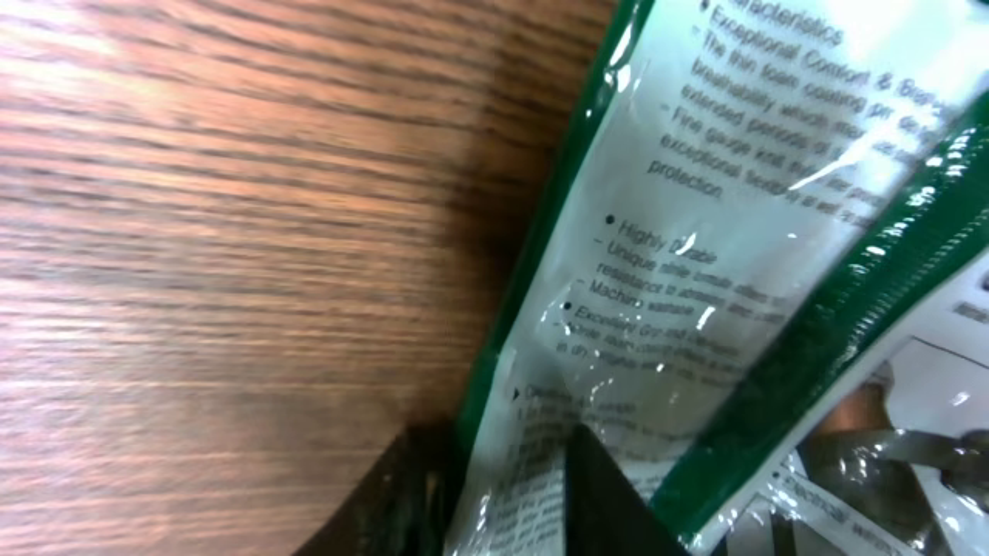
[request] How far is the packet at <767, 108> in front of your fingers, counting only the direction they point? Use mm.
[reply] 9 mm
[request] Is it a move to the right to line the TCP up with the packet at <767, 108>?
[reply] Yes
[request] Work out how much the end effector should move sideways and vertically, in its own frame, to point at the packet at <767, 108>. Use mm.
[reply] 42 mm right, 62 mm up
